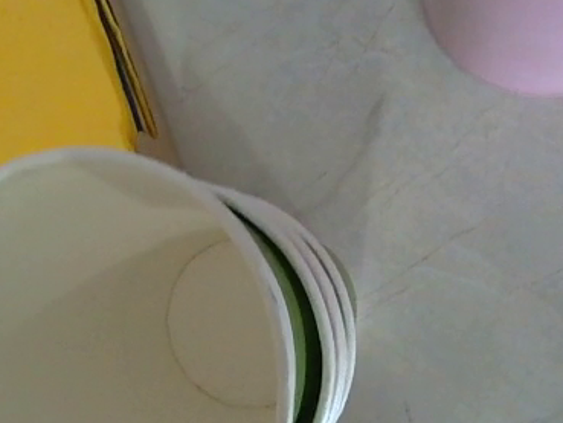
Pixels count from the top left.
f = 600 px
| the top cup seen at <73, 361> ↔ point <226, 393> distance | 6.9 cm |
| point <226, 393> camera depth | 21.7 cm |
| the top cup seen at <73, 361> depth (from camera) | 16.5 cm |
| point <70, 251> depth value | 15.6 cm |
